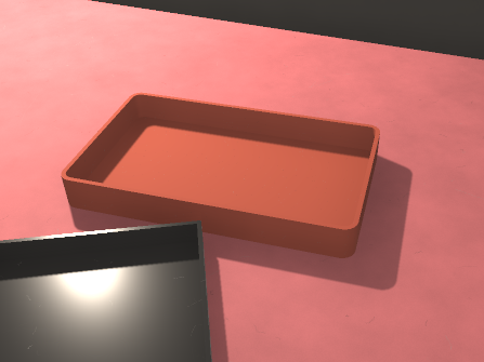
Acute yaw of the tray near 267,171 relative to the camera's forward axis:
71°
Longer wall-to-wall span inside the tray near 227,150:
9.0 in
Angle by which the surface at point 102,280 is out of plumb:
90°
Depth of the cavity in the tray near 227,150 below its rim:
1.0 in
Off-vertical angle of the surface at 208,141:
90°
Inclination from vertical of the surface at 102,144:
0°
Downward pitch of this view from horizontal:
38°
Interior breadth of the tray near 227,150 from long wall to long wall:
5.2 in
